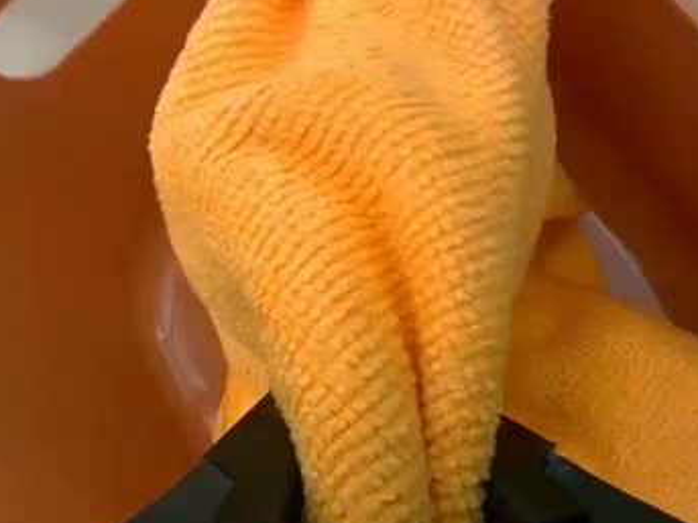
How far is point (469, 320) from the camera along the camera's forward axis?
7.5cm

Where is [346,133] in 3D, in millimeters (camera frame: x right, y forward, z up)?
(0, 83, 16)

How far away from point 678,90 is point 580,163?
0.170 feet

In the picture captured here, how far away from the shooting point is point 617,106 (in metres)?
0.183

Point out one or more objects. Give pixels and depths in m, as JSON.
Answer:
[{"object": "orange microfiber towel", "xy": [369, 267], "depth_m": 0.077}]

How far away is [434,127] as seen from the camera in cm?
8.3

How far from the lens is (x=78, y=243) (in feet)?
0.685

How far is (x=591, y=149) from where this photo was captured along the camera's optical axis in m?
0.204

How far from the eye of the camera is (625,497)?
6.5cm

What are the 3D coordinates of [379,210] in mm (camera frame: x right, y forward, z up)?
(3, 80, 6)

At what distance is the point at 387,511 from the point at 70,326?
0.165m

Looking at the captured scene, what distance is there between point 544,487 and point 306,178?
0.044 m

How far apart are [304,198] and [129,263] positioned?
0.162m

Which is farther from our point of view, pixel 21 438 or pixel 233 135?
pixel 21 438

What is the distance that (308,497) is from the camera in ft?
0.230

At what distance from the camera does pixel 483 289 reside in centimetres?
7.6

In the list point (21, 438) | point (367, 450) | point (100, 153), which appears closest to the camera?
point (367, 450)
